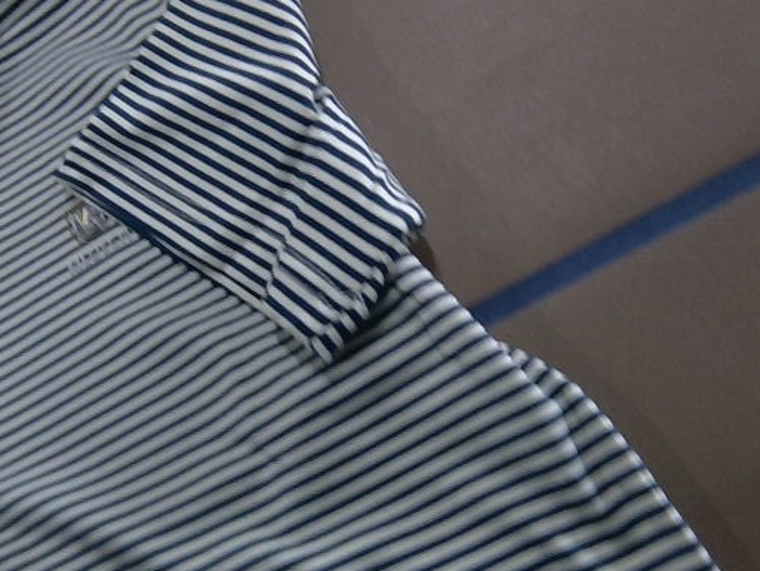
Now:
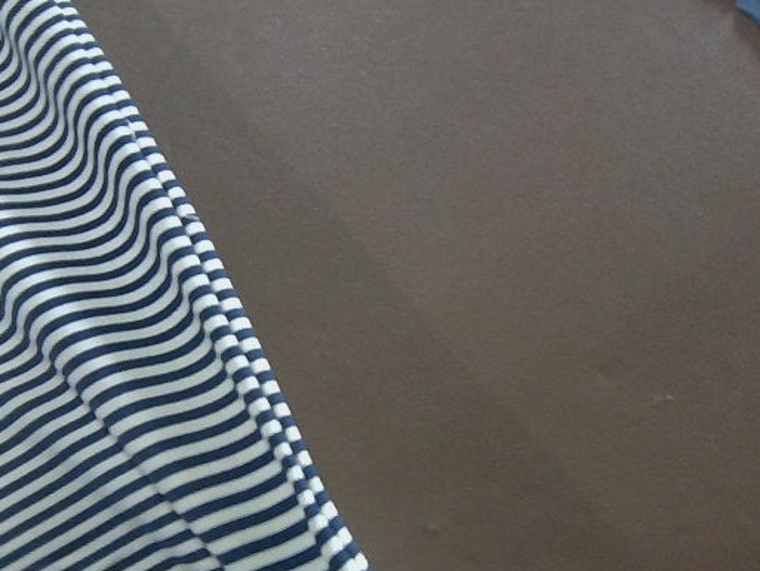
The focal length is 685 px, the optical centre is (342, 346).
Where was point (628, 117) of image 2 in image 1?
out of view
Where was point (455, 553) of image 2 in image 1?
out of view
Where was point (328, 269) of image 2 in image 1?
out of view
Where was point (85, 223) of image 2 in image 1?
out of view
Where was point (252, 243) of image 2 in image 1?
out of view
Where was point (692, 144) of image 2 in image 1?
out of view
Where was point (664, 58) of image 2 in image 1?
out of view
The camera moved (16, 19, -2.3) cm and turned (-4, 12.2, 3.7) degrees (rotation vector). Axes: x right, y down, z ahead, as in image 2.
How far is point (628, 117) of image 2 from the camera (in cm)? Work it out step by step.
Same point in image 1: out of view, so can't triangulate
Depth ≈ 20.6 cm
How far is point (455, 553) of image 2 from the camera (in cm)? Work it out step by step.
Same point in image 1: out of view, so can't triangulate
Depth ≈ 19.4 cm
